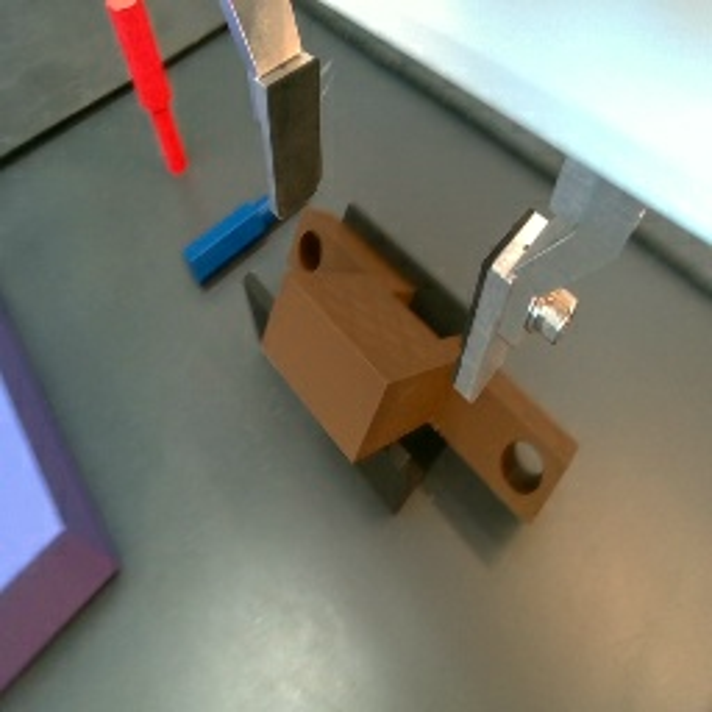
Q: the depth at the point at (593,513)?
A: About 9.1 inches.
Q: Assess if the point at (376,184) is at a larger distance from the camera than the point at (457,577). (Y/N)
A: Y
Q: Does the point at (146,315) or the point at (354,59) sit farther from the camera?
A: The point at (354,59), it's more distant.
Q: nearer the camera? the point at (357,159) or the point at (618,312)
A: The point at (618,312), it seems.
